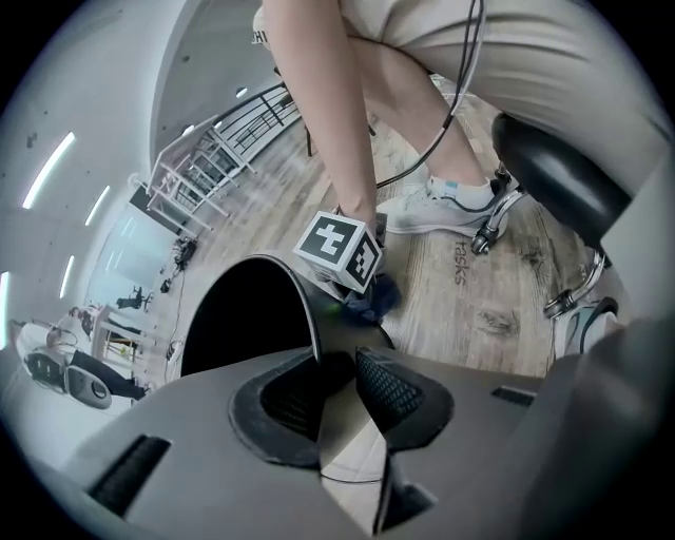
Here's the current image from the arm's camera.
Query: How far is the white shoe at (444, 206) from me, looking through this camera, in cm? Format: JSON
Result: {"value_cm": 27}
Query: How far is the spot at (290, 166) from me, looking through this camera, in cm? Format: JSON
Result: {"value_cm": 106}
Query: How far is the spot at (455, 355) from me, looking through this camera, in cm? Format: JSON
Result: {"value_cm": 22}
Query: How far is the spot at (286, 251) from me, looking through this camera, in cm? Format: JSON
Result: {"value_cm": 57}
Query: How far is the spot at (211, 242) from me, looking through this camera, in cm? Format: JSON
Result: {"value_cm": 118}
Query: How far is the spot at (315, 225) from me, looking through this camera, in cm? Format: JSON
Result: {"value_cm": 19}
